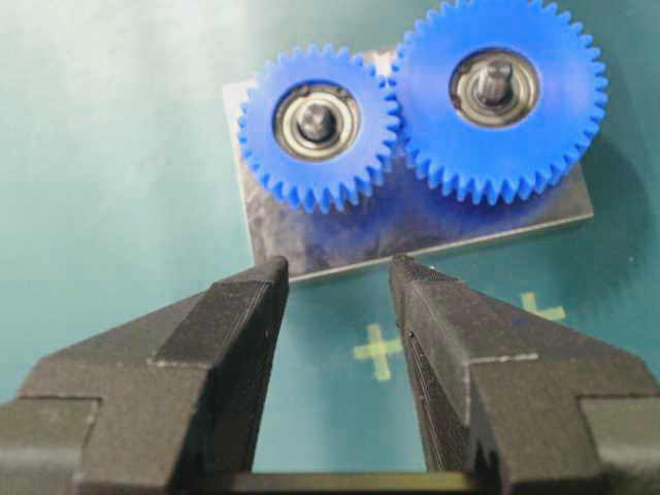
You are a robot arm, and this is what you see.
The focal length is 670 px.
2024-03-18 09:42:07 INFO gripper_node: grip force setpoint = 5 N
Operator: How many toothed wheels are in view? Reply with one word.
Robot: Two
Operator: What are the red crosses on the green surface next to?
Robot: The crosses are yellow, near the right gripper finger.
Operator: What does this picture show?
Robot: A dark two-fingered gripper points toward two meshing blue gears mounted on a metal plate, which rests on a green surface with yellow cross marks.
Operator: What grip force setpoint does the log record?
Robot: The log records a grip force setpoint of 5 N.
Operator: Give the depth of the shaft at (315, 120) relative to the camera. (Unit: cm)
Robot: roughly 25.0 cm
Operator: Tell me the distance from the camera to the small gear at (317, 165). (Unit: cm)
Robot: roughly 24.9 cm
